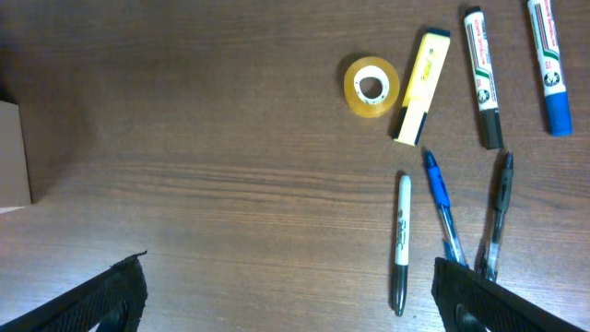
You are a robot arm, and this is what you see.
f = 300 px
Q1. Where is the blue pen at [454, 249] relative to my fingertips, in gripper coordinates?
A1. 15.4 cm to the right, 12.0 cm down and 15.5 cm forward

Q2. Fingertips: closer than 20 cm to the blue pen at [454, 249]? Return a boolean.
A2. False

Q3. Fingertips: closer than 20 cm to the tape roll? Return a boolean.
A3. False

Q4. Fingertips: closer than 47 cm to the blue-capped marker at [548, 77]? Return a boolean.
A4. True

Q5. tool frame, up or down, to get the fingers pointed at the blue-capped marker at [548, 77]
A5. Up

